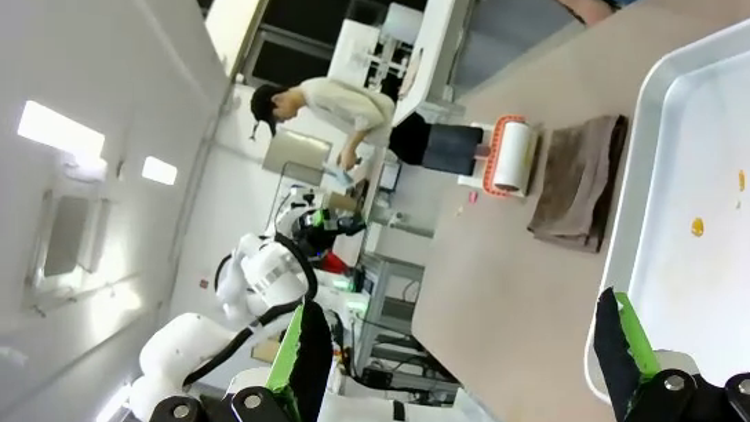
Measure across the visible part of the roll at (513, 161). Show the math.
True span ≈ 10.9 cm
Edge pixels: (508, 190), (521, 123)
Span in pixels = √((521 − 508)² + (190 − 123)²) = 68 px
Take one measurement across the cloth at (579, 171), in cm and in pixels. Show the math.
True span ≈ 16.6 cm
Edge pixels: (563, 244), (591, 121)
Span in pixels = √((591 − 563)² + (244 − 121)²) = 126 px
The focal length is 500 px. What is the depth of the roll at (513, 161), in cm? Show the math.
Distance = focal length × true span ÷ span in pixels = 500 × 10.9 ÷ 68 = 80.1 cm
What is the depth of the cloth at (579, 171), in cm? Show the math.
Distance = focal length × true span ÷ span in pixels = 500 × 16.6 ÷ 126 = 65.9 cm
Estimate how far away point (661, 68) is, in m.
0.508
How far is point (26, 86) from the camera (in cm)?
173.3
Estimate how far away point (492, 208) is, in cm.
91.4
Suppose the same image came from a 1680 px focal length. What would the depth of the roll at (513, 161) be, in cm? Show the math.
Distance = focal length × true span ÷ span in pixels = 1680 × 10.9 ÷ 68 = 269.3 cm
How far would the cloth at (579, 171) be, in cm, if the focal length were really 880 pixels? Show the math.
Distance = focal length × true span ÷ span in pixels = 880 × 16.6 ÷ 126 = 115.9 cm
